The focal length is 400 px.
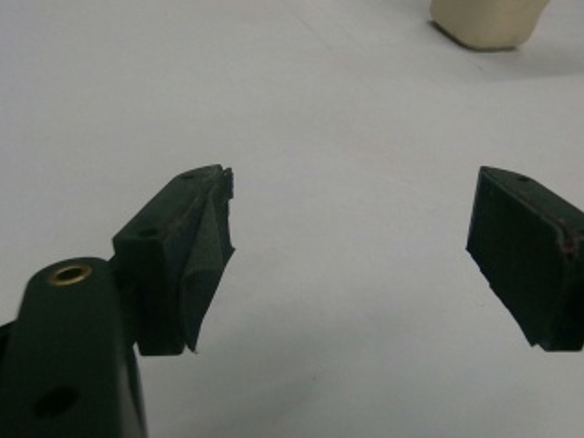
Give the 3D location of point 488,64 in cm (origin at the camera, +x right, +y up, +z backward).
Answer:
(16.9, 13.3, -32.4)

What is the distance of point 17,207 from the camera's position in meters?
0.17

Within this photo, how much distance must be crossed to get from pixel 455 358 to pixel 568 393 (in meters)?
0.04

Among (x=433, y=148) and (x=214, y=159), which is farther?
(x=433, y=148)

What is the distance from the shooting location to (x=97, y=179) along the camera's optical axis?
18.0 cm

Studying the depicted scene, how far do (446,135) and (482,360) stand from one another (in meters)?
0.15

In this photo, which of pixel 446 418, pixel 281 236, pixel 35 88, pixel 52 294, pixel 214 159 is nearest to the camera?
pixel 52 294

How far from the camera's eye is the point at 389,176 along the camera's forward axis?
0.671 ft

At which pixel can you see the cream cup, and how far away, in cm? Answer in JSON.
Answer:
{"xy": [490, 24], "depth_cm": 31.8}

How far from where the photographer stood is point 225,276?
0.498 feet

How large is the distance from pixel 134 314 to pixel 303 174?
13.2 cm

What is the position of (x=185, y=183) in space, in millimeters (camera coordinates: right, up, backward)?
(-26, 9, -98)

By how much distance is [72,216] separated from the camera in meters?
0.16

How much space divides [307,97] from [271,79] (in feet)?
0.10

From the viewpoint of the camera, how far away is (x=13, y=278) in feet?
0.47

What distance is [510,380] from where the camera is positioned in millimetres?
132

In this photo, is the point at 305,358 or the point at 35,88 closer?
the point at 305,358

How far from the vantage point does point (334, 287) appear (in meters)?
0.15
